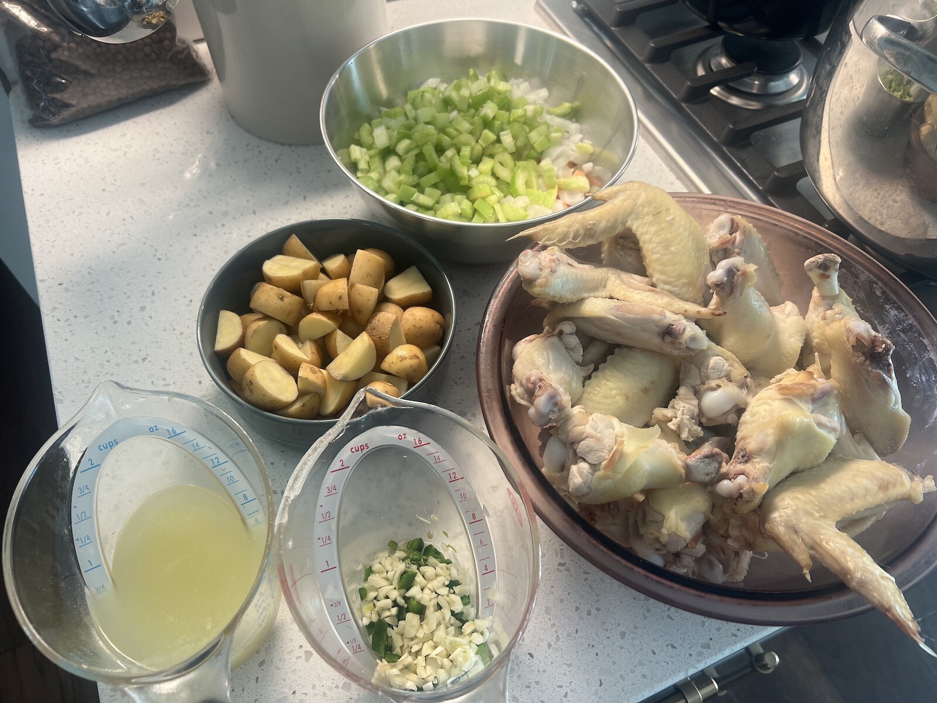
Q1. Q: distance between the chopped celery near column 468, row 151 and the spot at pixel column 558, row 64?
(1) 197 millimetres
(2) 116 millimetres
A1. 2

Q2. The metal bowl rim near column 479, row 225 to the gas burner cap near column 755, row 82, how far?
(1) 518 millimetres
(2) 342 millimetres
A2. 2

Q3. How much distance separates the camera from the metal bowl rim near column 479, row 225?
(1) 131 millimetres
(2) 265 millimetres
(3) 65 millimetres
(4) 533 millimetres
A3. 4

